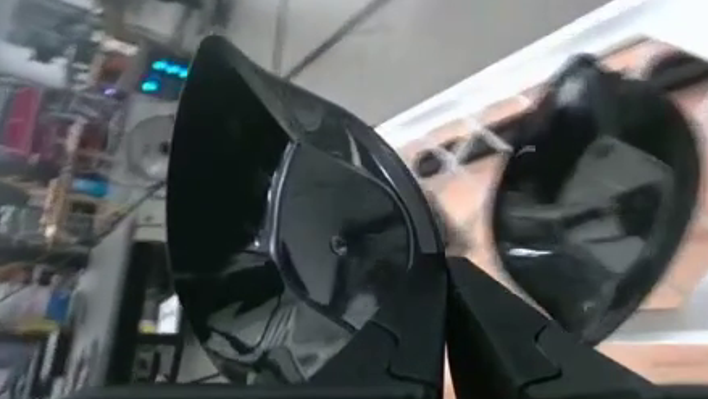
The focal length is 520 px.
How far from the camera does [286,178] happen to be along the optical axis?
150mm

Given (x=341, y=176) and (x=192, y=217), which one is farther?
(x=192, y=217)

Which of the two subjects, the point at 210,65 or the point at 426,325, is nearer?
the point at 426,325

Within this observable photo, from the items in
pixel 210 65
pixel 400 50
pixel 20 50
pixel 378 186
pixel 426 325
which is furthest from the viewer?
pixel 20 50

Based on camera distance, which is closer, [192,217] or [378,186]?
[378,186]

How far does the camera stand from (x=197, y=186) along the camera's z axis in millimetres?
165

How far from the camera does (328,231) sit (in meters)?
0.141

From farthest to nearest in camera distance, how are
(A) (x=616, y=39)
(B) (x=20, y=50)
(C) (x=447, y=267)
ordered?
(B) (x=20, y=50) > (A) (x=616, y=39) > (C) (x=447, y=267)

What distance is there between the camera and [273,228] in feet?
0.508

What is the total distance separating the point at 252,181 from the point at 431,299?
91 millimetres

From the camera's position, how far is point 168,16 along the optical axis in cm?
402.1

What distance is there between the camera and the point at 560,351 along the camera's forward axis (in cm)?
6.5

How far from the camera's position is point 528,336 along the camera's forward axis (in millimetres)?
69

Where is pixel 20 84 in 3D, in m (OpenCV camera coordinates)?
(-2.174, -0.752, 3.566)

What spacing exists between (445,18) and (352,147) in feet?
6.699

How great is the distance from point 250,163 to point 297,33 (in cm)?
328.8

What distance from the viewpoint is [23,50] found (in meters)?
3.583

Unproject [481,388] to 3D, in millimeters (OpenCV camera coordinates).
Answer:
(19, 28, 76)

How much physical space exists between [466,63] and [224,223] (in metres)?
1.801

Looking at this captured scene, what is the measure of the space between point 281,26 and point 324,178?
3.606 meters

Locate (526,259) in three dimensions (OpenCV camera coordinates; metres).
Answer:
(0.065, 0.022, 0.194)

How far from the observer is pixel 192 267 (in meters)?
0.170

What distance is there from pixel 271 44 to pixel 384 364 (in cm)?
370.3
